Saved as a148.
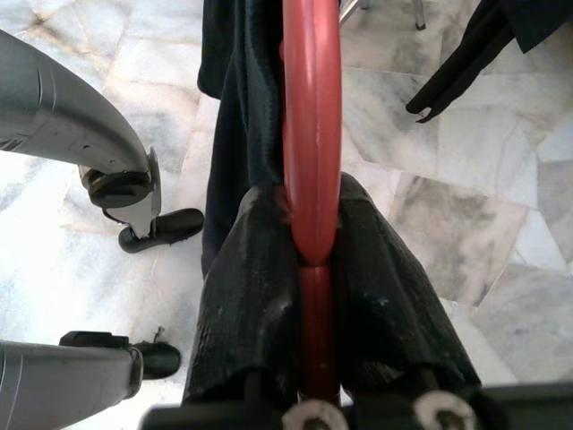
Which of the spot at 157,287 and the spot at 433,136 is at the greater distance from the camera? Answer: the spot at 433,136
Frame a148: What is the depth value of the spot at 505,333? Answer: 0.893 meters
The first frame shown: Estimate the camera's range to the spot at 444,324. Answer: 0.069 meters
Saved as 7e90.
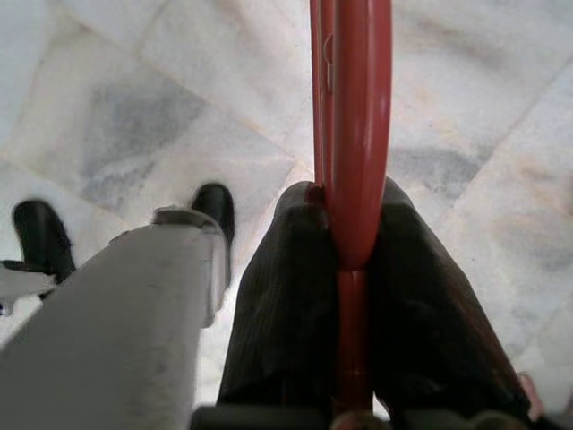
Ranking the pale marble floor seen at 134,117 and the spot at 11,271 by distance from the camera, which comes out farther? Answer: the pale marble floor seen at 134,117
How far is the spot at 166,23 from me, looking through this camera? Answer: 0.581 meters
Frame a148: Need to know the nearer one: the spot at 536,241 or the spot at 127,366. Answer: the spot at 127,366
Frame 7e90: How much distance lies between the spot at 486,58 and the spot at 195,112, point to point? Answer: 0.521 meters
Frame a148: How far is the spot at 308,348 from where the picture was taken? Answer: 0.065 meters
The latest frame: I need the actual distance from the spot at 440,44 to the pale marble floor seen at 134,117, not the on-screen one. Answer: 0.536 meters
